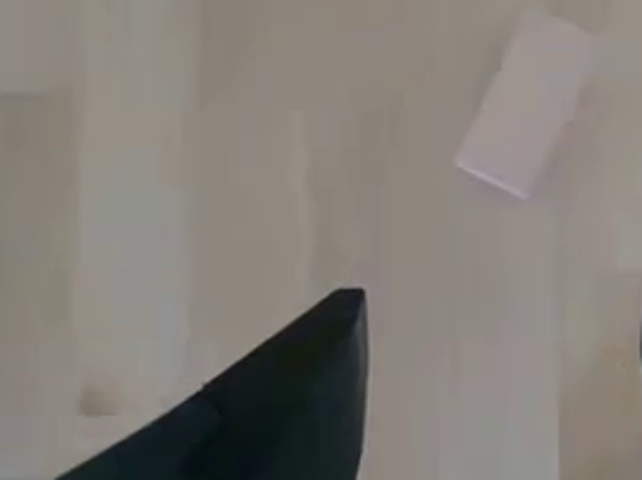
the bar near (523, 106) tip-to-tip length - 3 inches
